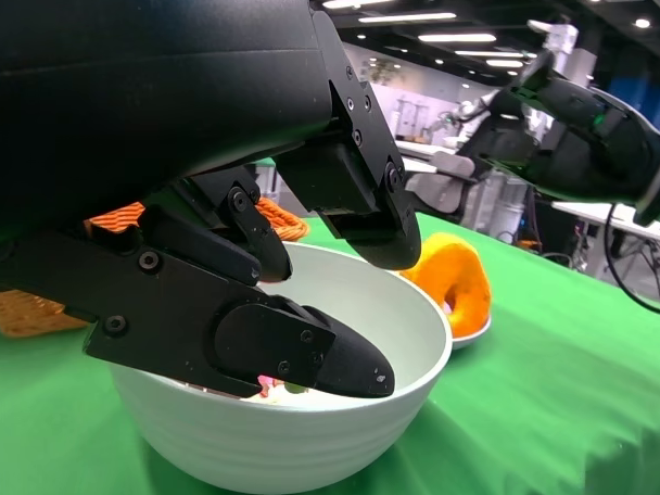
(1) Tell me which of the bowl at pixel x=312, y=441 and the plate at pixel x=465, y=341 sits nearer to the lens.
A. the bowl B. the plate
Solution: A
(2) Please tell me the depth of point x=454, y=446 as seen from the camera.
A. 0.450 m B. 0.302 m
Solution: B
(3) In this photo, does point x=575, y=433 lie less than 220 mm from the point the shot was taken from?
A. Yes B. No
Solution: B
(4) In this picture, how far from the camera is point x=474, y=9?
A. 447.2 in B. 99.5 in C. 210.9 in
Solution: C
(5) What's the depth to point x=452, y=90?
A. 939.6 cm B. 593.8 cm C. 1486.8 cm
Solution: B
